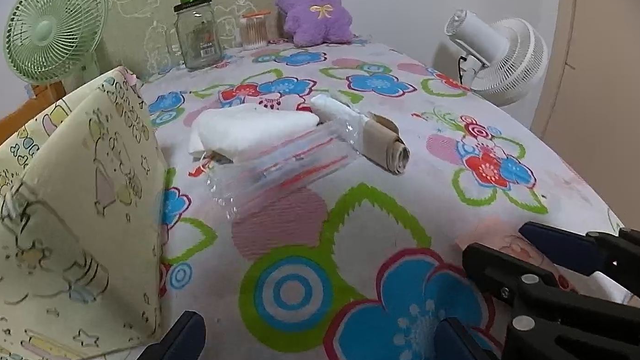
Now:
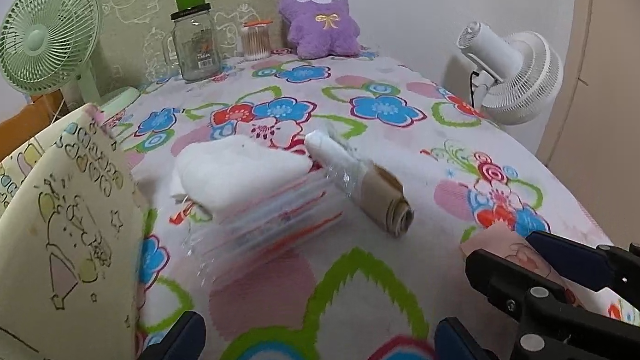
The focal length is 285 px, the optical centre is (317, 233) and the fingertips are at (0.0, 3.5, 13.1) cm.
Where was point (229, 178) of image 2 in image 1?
[247, 128]
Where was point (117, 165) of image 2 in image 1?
[144, 121]
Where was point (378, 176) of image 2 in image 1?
[377, 123]
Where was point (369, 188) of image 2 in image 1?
[370, 134]
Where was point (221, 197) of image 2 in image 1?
[242, 141]
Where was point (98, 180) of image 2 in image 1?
[131, 127]
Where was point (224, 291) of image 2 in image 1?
[245, 220]
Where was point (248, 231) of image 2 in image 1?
[266, 169]
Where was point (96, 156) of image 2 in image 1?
[129, 108]
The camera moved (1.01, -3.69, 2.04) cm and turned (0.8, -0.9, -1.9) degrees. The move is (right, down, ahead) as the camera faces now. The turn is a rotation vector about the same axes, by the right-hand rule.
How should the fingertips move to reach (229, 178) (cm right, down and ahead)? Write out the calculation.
Same point in image 1: (247, 128)
Lens distortion: too large to triangulate
Depth ~ 15.9 cm
Right of the camera ~ -5.1 cm
Down from the camera ~ -3.3 cm
From the fingertips = (right, down, depth) - fingertips = (-5.1, -3.3, 15.9) - (0.0, 3.5, 13.1) = (-5.1, -6.8, 2.8) cm
If I closed now, would that point be between the fingertips? no
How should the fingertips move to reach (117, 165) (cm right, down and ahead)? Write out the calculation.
Same point in image 1: (144, 121)
Lens distortion: too large to triangulate
Depth ~ 14.4 cm
Right of the camera ~ -12.7 cm
Down from the camera ~ -4.4 cm
From the fingertips = (right, down, depth) - fingertips = (-12.7, -4.4, 14.4) - (0.0, 3.5, 13.1) = (-12.7, -7.9, 1.3) cm
If I closed now, would that point be between the fingertips? no
